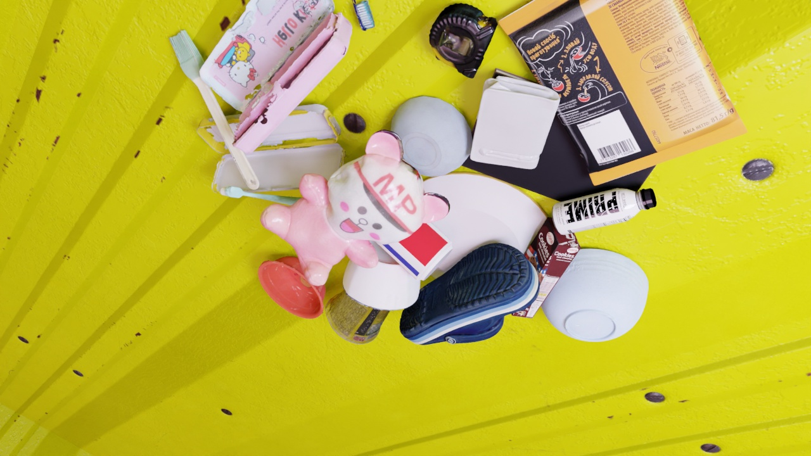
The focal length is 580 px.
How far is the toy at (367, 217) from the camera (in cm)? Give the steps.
Edges: (303, 274), (423, 181)
True span across the line of sight ≈ 18.8 cm
Apparent span = √((423 - 303)² + (274 - 181)²) = 152 px
Distance = focal length · true span / apparent span = 580 · 18.8 / 152 = 71.7 cm
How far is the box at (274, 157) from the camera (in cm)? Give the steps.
Edges: (214, 172), (344, 150)
True span across the line of sight ≈ 17.5 cm
Apparent span = √((344 - 214)² + (172 - 150)²) = 132 px
Distance = focal length · true span / apparent span = 580 · 17.5 / 132 = 76.9 cm
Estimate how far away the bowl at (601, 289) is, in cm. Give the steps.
Edges: (626, 256), (572, 338)
True span across the line of sight ≈ 13.4 cm
Apparent span = √((626 - 572)² + (338 - 256)²) = 98 px
Distance = focal length · true span / apparent span = 580 · 13.4 / 98 = 79.3 cm
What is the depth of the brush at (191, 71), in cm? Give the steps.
Edges: (177, 34), (255, 190)
True span across the line of sight ≈ 22.8 cm
Apparent span = √((255 - 177)² + (190 - 34)²) = 174 px
Distance = focal length · true span / apparent span = 580 · 22.8 / 174 = 76.0 cm
